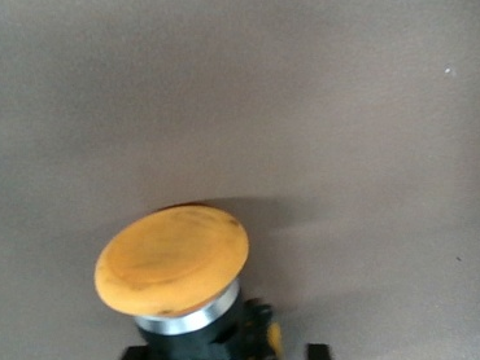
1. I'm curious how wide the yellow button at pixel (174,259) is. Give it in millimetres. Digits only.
37
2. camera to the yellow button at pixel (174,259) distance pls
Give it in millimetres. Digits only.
124
